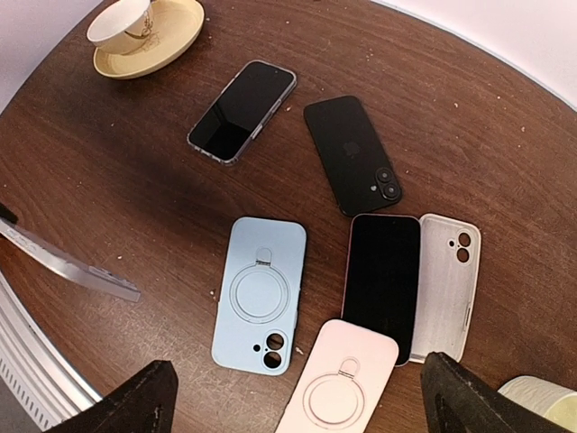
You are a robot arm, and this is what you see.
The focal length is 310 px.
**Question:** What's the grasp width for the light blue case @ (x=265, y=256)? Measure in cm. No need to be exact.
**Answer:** Edge to edge, the light blue case @ (x=265, y=256) spans 7 cm.

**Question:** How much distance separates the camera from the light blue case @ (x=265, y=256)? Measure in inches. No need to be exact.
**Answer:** From where the picture was taken, the light blue case @ (x=265, y=256) is about 12 in away.

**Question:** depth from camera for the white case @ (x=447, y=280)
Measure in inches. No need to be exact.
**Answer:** The z-distance from the camera to the white case @ (x=447, y=280) is 11 in.

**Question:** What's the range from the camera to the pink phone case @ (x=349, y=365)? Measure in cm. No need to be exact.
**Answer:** From where the picture was taken, the pink phone case @ (x=349, y=365) is about 25 cm away.

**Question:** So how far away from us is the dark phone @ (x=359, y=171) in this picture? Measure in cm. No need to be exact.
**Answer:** The depth of the dark phone @ (x=359, y=171) is 32 cm.

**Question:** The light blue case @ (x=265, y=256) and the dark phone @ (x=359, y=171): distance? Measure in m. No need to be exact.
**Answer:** The real-world distance between the light blue case @ (x=265, y=256) and the dark phone @ (x=359, y=171) is approximately 0.13 m.

